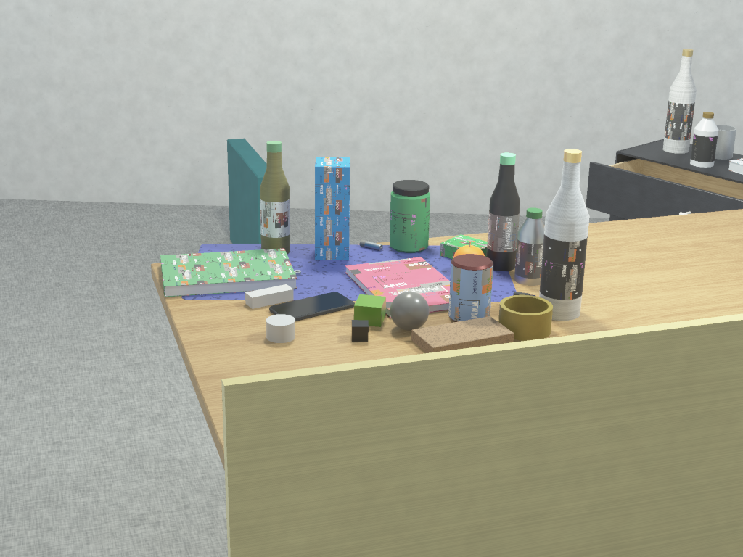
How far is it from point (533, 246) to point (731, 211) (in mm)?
742

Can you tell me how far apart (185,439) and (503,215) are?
1374mm

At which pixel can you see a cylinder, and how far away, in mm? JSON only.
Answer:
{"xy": [280, 328], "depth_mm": 1825}

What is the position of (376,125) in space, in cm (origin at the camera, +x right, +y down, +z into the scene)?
(2.5, -69.7, 496.4)

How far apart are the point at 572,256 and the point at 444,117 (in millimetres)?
3112

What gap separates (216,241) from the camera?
15.314ft

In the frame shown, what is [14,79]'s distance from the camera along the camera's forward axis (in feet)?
16.325

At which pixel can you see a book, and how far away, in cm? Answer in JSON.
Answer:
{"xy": [403, 280], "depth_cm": 207.4}

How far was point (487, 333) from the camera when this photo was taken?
183.7 centimetres

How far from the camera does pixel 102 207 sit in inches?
200.25

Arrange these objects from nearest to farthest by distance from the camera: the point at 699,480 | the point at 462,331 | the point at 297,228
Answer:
1. the point at 699,480
2. the point at 462,331
3. the point at 297,228

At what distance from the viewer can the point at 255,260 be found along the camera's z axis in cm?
214.4

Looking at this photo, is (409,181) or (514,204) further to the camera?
(409,181)

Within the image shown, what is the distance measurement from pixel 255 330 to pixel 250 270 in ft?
0.776

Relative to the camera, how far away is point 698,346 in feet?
5.211

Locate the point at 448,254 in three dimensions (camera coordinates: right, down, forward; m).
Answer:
(0.157, -0.050, 2.232)

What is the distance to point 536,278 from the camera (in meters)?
2.095

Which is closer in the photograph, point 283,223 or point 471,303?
point 471,303

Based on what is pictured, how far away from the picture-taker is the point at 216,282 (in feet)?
6.654
